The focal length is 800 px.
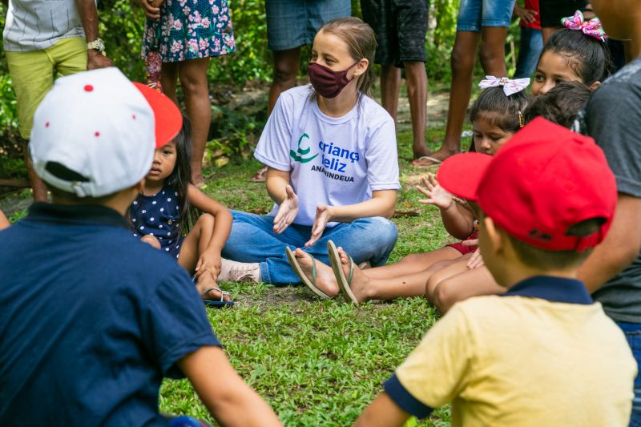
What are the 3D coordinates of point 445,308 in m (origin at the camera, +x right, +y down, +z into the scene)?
(0.51, 0.39, 3.28)

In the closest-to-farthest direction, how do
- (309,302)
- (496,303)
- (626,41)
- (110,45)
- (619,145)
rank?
(496,303), (619,145), (626,41), (309,302), (110,45)

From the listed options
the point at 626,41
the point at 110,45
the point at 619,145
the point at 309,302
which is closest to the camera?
the point at 619,145

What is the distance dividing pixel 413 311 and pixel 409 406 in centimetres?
187

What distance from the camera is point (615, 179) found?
1.95 m

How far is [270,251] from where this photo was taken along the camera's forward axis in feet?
13.1

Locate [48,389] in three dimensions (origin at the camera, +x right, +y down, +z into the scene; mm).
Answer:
(-539, 349, 1595)

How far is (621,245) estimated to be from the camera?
1.97 m

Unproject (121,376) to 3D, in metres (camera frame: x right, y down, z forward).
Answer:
(-0.40, 0.33, 1.60)

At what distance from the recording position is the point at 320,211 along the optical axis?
11.7ft

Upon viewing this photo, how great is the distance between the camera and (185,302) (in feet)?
5.25

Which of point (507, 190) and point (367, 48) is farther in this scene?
point (367, 48)

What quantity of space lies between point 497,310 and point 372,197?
242cm

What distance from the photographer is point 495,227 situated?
166 centimetres

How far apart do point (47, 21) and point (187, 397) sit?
298cm

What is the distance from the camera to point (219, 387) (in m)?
1.64

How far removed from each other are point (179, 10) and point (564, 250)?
3991mm

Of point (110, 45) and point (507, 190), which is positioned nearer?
point (507, 190)

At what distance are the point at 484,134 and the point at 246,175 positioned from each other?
9.12 ft

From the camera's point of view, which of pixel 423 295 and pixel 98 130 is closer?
pixel 98 130

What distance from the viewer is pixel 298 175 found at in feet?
13.2

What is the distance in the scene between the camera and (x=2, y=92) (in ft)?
22.9

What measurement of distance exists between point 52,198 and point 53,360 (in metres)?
0.34
